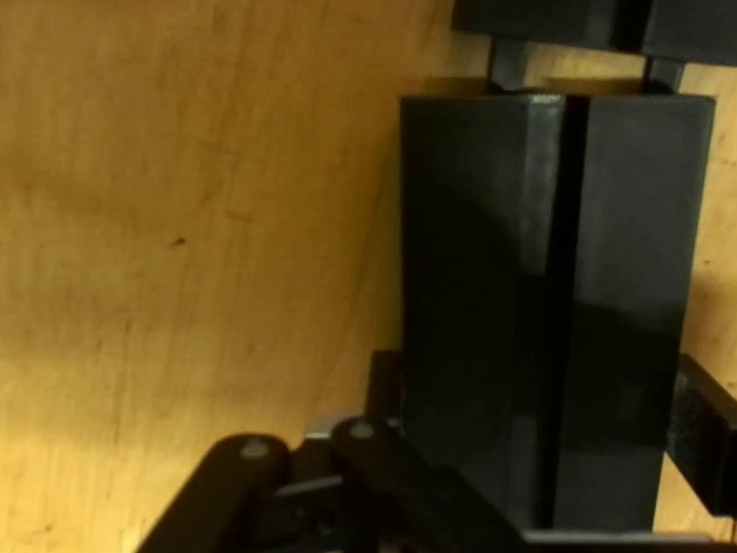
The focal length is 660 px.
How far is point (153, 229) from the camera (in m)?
0.156
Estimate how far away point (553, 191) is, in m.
0.134
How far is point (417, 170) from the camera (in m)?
0.128
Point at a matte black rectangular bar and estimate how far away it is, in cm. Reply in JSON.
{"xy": [646, 155], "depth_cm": 12.9}
